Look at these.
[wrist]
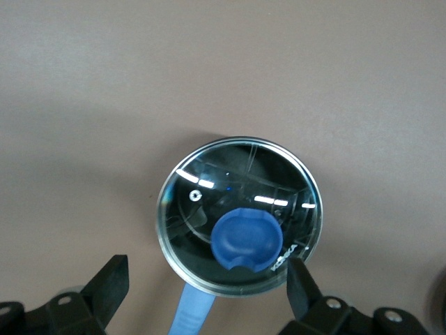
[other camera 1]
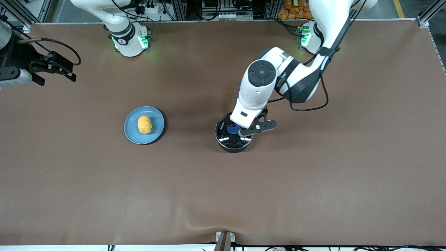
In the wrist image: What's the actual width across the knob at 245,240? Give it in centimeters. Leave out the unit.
6
